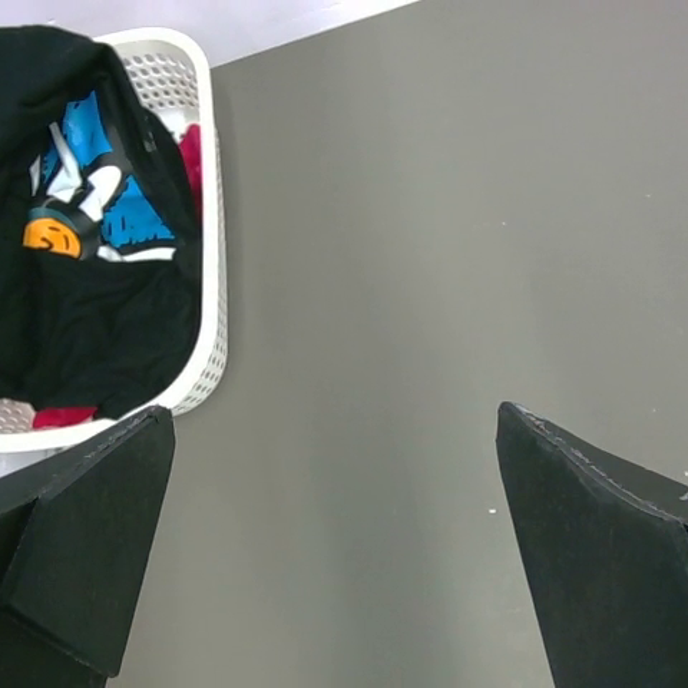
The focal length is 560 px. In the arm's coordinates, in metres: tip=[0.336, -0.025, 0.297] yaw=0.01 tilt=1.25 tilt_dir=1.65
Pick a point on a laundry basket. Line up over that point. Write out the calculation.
Laundry basket: at (214, 258)
Where the gripper would land: (414, 507)
Gap right in the picture ≈ -0.126 m
Gap up in the picture ≈ 0.165 m
Picture right, in the arm's axes = (cos(yaw), sin(yaw)) = (cos(0.01), sin(0.01)) = (1.000, 0.010)
Picture up, in the arm's axes = (-sin(yaw), cos(yaw)) = (-0.010, 1.000)
Move = gap right * picture right + gap up * picture up = -0.126 * (1.000, 0.010) + 0.165 * (-0.010, 1.000) = (-0.128, 0.164) m
Target = tip + move = (0.336, -0.025) + (-0.128, 0.164) = (0.208, 0.139) m
Length of the move = sqrt((-0.128)^2 + 0.164^2) = 0.208 m
Lined up before the move (within 0.02 m)? 0.208 >= 0.02, so no
